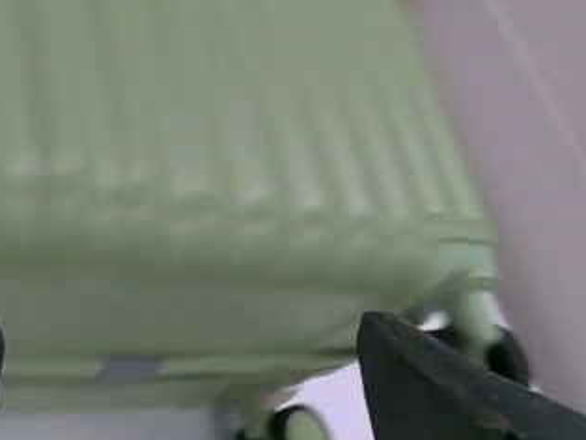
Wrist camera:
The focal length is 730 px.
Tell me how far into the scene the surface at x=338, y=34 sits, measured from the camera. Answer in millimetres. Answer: 401 millimetres.
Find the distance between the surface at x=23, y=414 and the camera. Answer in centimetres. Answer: 41.9 centimetres.
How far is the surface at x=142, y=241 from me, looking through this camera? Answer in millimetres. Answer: 247 millimetres.
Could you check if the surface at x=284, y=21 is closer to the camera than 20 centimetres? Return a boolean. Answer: False
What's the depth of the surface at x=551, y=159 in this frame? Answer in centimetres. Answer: 85.3 centimetres.
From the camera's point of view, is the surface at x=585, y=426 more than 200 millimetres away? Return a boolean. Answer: False
